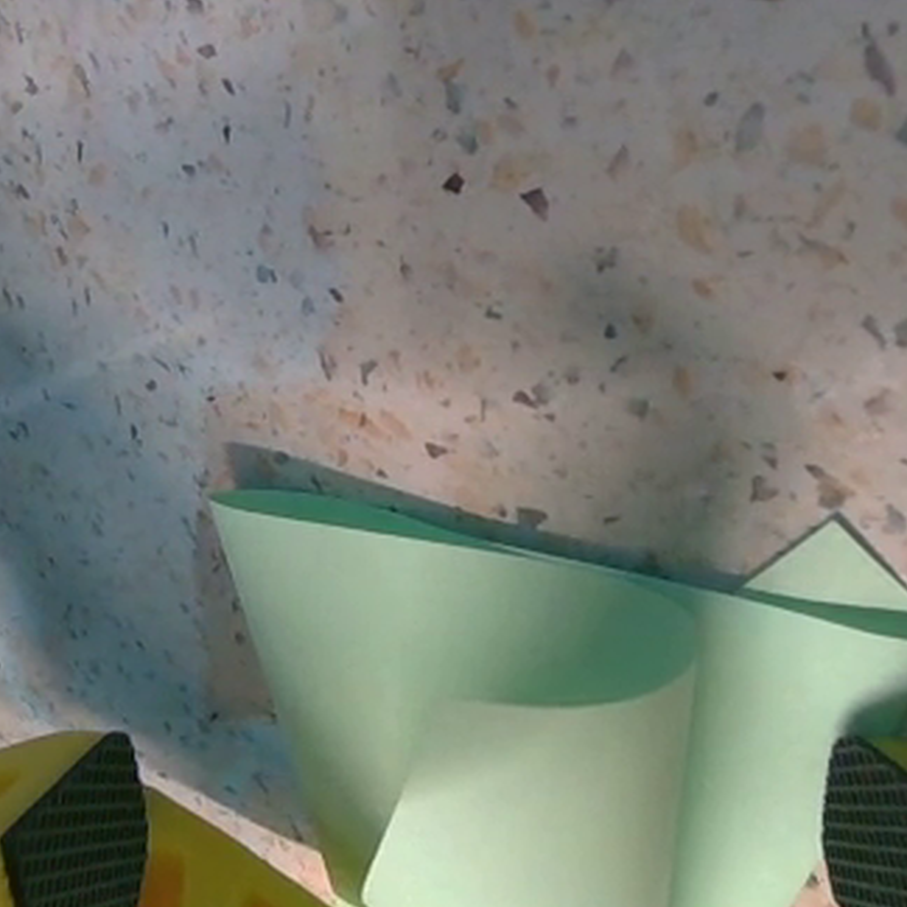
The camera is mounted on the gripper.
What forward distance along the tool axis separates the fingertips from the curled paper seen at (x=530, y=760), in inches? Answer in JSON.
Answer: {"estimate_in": 0.5}
